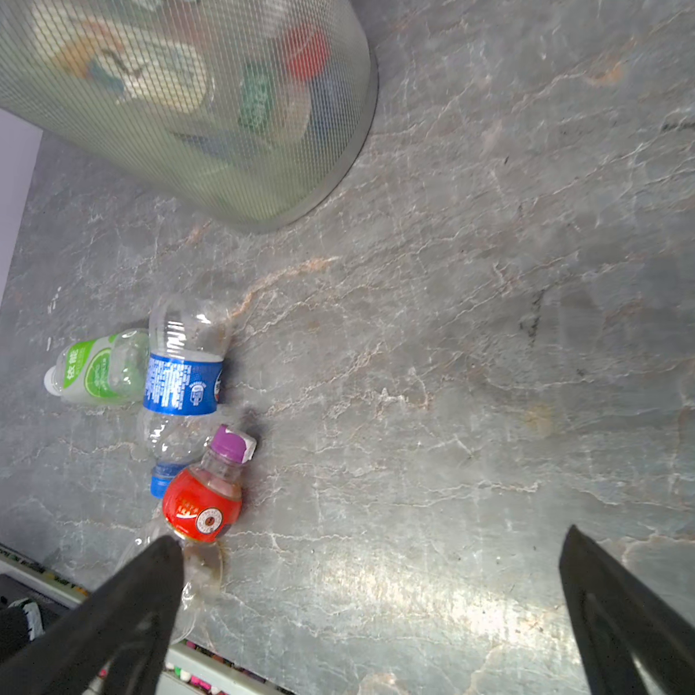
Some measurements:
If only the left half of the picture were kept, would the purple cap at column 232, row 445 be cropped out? no
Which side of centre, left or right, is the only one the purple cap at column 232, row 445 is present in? left
